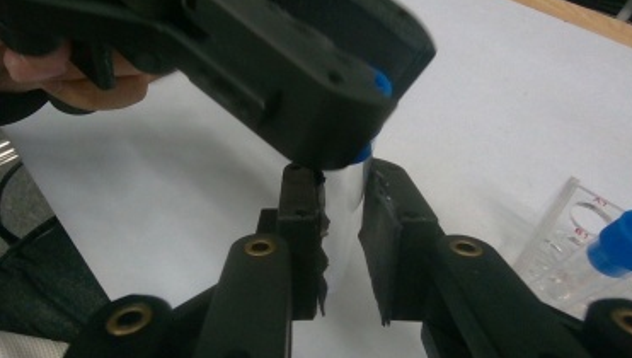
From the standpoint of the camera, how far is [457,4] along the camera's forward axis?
0.42 meters

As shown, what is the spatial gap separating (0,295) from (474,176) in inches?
14.15

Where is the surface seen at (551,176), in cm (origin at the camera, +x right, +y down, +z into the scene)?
(17.2, -0.2, 27.6)

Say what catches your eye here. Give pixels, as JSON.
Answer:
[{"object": "clear tube", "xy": [344, 190]}]

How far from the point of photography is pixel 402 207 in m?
0.08

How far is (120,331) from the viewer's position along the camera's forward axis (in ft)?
0.18

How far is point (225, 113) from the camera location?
301 millimetres

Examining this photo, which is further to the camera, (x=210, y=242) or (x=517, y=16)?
(x=517, y=16)

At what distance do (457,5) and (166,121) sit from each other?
0.35 meters

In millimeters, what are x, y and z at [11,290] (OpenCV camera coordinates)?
(-227, 83, 269)

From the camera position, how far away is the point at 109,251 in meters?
0.22

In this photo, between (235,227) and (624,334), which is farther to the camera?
(235,227)

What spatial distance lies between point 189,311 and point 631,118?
0.39 m

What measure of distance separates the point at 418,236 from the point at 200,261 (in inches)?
6.91

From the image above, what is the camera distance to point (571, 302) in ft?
0.47

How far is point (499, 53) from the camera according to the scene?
0.37 meters

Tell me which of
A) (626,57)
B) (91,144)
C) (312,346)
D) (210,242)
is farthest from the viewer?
(626,57)

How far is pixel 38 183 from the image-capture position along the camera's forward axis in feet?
0.82
